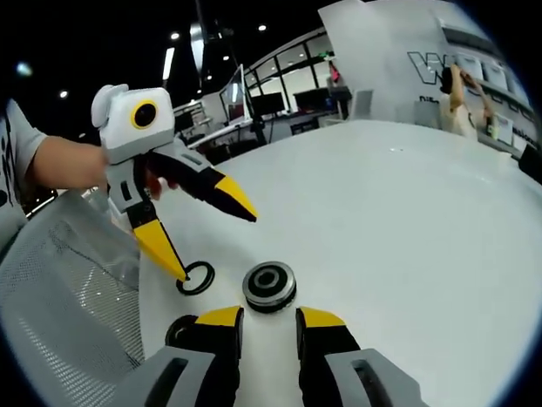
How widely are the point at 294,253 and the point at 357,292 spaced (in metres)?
0.07

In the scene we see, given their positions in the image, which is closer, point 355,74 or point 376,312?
point 376,312

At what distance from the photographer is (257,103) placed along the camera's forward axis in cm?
225.9

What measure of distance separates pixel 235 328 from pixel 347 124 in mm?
993

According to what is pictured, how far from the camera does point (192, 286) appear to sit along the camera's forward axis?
164 millimetres

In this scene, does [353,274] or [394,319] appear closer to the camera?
[394,319]

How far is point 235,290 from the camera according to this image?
151mm

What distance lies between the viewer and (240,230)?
233 mm

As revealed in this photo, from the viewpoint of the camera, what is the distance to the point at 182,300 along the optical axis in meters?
0.15

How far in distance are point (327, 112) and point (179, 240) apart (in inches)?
91.26

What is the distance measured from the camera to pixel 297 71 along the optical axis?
121.36 inches

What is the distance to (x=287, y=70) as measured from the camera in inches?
127.21

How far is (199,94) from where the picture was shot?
13.166 feet

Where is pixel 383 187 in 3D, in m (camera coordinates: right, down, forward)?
(0.170, -0.026, 0.241)

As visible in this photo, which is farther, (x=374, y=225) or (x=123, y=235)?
(x=123, y=235)

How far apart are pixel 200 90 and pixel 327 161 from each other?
485.7 cm

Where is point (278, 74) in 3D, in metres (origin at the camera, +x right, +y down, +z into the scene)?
(0.167, -2.906, 3.409)

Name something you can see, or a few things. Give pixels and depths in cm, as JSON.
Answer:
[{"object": "wheel", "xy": [268, 286], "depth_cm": 12.5}]
